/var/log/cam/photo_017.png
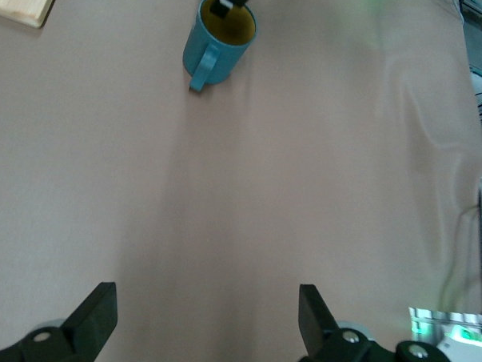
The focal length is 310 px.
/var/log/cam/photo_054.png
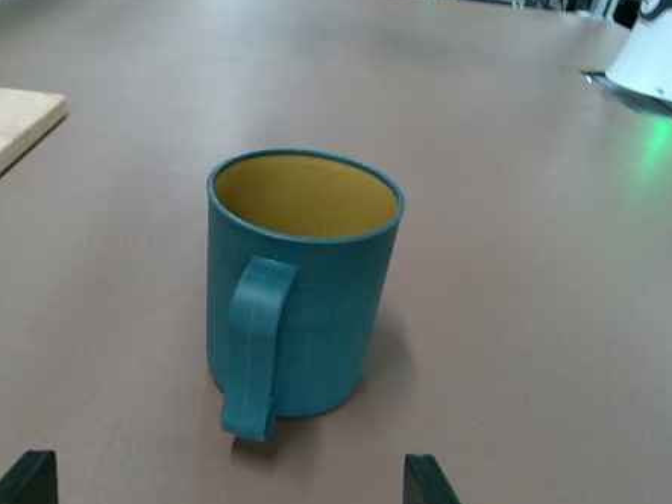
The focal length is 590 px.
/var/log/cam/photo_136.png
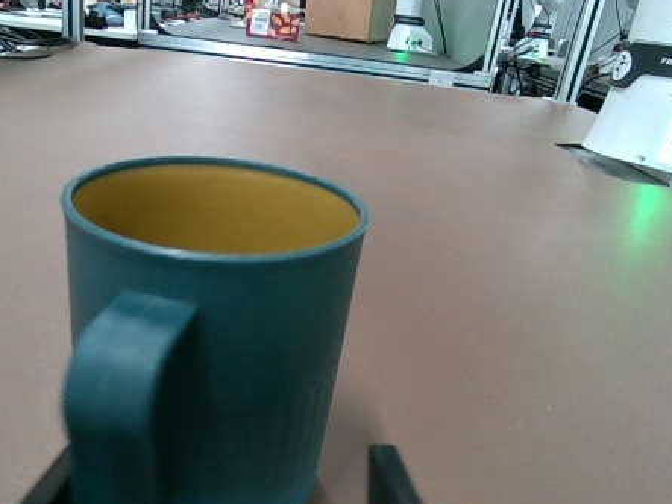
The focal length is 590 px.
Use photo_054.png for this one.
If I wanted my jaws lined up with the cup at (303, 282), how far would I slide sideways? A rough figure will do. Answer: right 1 in
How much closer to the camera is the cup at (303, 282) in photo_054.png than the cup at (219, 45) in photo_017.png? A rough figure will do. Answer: 7 in
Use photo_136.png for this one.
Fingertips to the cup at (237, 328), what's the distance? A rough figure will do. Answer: 2 in
